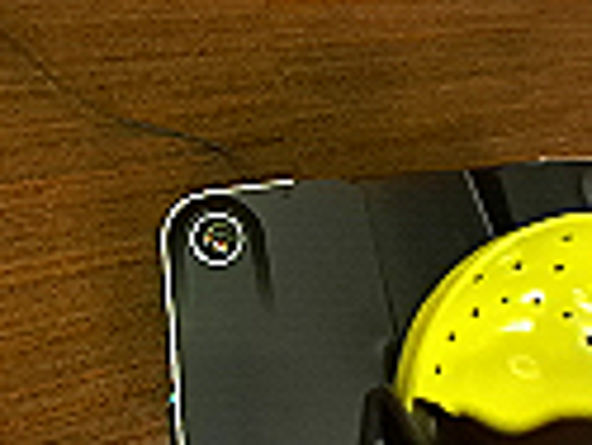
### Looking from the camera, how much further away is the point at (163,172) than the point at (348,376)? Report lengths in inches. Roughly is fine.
12 in

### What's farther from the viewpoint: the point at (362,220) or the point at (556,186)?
the point at (556,186)

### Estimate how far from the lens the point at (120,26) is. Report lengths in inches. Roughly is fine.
31 in

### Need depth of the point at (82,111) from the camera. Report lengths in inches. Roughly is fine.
30 in

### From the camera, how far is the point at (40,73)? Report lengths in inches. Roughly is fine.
29 in

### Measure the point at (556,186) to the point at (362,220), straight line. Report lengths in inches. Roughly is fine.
12 in

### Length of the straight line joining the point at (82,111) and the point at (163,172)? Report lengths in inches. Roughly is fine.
7 in

